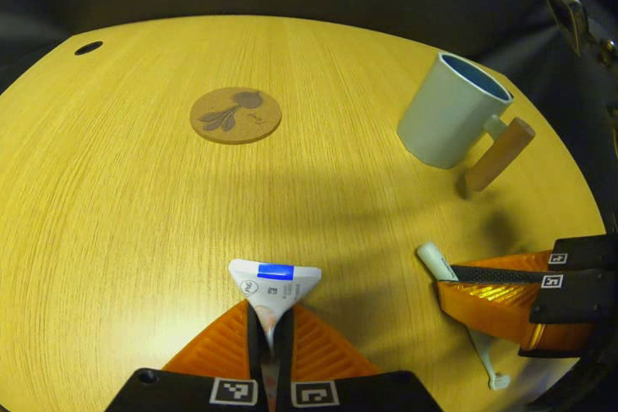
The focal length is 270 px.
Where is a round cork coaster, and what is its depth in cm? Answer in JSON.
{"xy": [237, 112], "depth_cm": 24.7}
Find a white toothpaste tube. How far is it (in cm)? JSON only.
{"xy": [274, 283], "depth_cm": 13.0}
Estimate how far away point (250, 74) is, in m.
0.295
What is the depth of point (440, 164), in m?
0.238
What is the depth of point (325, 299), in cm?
16.4
